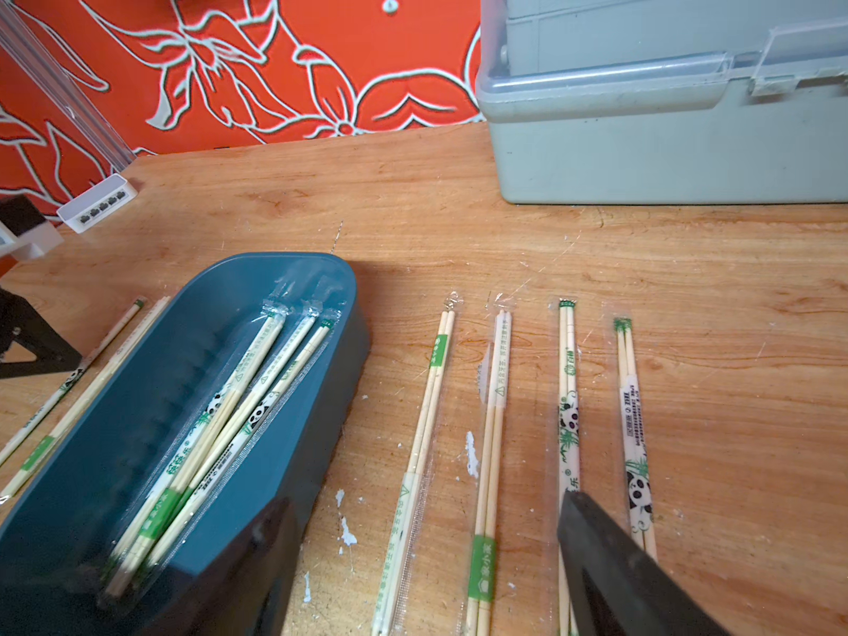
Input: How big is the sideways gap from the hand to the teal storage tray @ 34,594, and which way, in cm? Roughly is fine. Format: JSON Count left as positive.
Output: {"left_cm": 23}
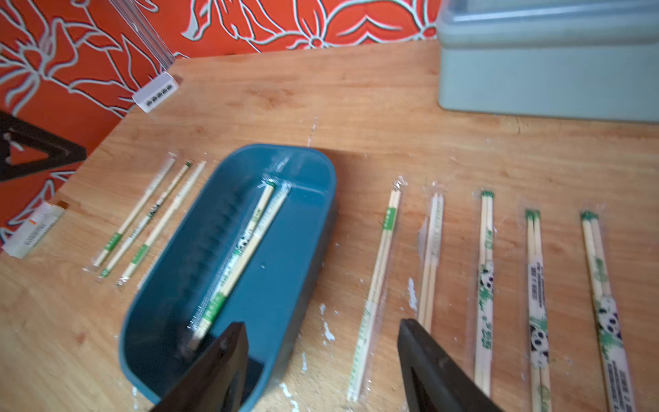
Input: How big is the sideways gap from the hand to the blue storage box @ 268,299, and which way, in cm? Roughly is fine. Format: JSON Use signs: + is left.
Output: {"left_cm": 6}
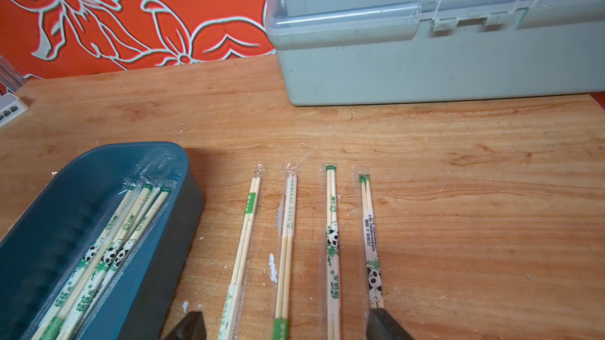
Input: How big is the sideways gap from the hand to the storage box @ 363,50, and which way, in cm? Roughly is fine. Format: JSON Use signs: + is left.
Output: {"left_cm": -9}
